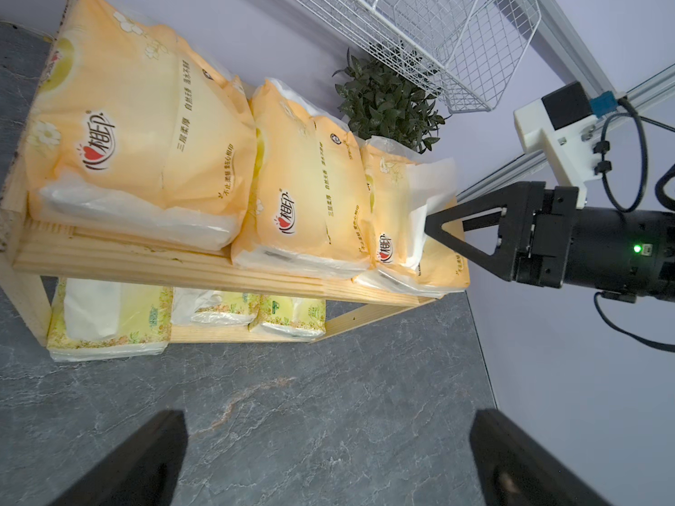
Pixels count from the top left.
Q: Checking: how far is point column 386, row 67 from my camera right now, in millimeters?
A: Looks like 454 millimeters.
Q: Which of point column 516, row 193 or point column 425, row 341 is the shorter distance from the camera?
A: Point column 516, row 193.
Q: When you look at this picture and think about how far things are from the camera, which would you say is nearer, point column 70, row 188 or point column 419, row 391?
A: Point column 70, row 188 is closer to the camera.
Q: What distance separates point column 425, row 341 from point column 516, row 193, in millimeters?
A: Just about 466 millimeters.
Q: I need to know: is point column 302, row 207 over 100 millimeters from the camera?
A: Yes.
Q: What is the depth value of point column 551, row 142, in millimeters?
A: It's roughly 237 millimeters from the lens.
